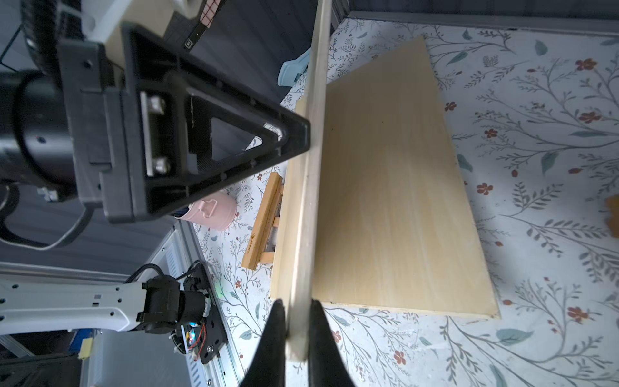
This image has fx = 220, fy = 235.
<question>How far is the spot at (x=43, y=163) from me, looking through this camera? Reply in plain English.</question>
<answer>The range from the camera to the spot at (x=43, y=163) is 0.101m.</answer>
<question>depth from camera for the spot at (x=254, y=219)
Reply in plain English.</question>
<answer>The spot at (x=254, y=219) sits 0.518m from the camera.</answer>
<question>Which is farther away in this picture, the spot at (x=226, y=370) or the spot at (x=77, y=47)? Reply in plain English.</question>
<answer>Comparing the spot at (x=226, y=370) with the spot at (x=77, y=47), the object at greater depth is the spot at (x=226, y=370).</answer>
<question>In this picture, how far from the camera is the spot at (x=171, y=192)? Reply in plain English.</question>
<answer>The picture puts the spot at (x=171, y=192) at a depth of 0.087m.</answer>
